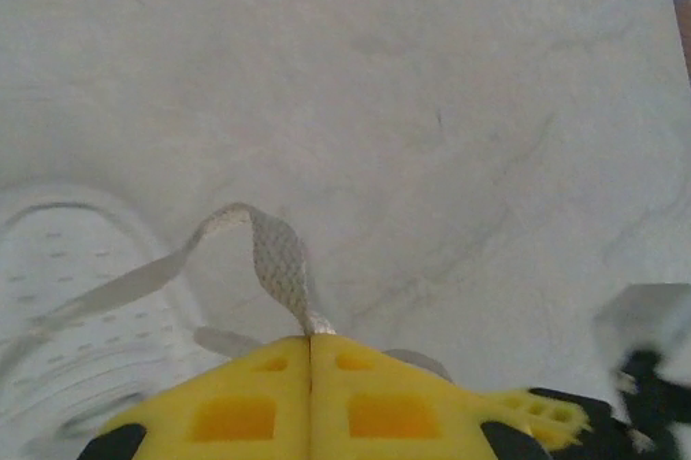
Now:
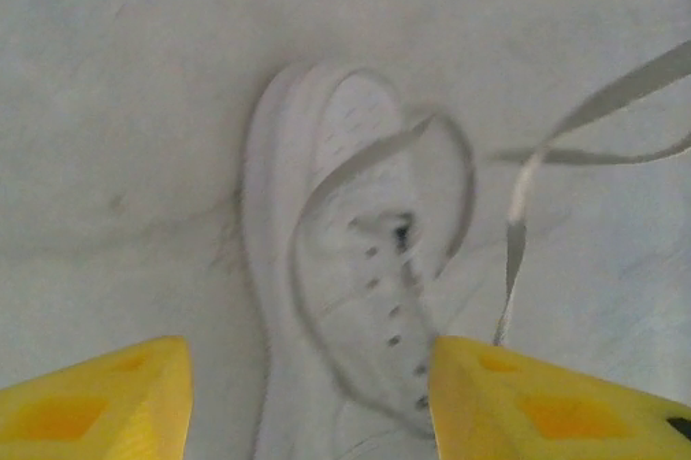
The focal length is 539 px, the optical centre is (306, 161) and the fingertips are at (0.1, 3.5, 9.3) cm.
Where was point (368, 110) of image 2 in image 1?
[55, 259]
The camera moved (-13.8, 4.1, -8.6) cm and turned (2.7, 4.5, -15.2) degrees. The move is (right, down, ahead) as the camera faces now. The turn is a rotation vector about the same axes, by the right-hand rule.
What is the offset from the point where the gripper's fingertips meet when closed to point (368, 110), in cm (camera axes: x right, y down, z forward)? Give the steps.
In image 1: (55, 259)
Lens distortion: small
Without the rotation = (55, 259) rotated by (-2.7, -4.5, 15.2) degrees = (-22, 211)
Disparity in x = -22 − 368 = -390 px
Pixels from centre = -22 − 306 = -328 px
Depth = (focal length × move right − pixels from centre × move ahead) / disparity = (539 × (-13.8) − (-328) × (-8.6)) / (-390) = (-7438.2 − 2820.8) / (-390) = -10259 / (-390) = 26.3 cm
Right of the camera = (x − centre x) × depth / focal length = (368 − 306) × 26.3 / 539 = 3.0 cm
Down from the camera = (y − centre y) × depth / focal length = (110 − 161) × 26.3 / 539 = -2.5 cm
From the fingertips = (right, down, depth) − fingertips = (3.0, -2.5, 26.3) − (0.1, 3.5, 9.3) = (2.9, -6.0, 17.0) cm
Would the fingertips close on that exact spot? no
